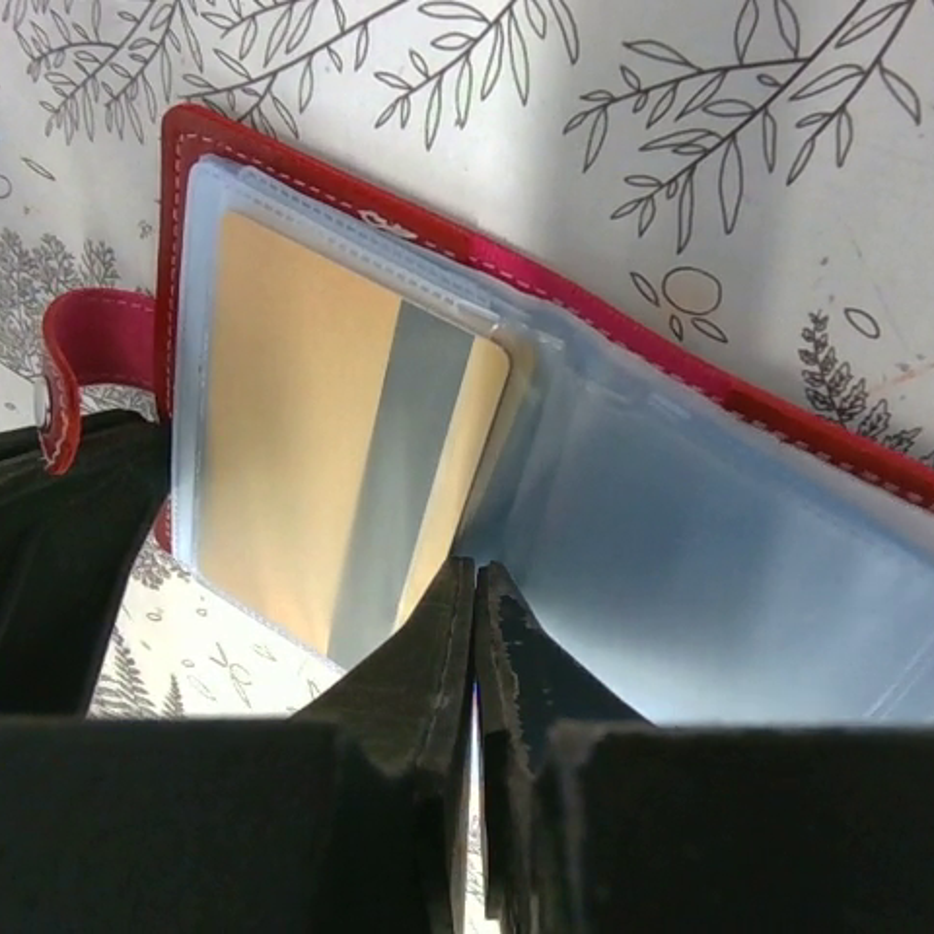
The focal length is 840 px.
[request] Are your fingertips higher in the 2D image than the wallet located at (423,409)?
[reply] No.
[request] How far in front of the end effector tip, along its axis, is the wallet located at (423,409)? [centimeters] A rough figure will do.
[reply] About 1 cm.
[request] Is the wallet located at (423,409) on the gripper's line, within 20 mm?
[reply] No
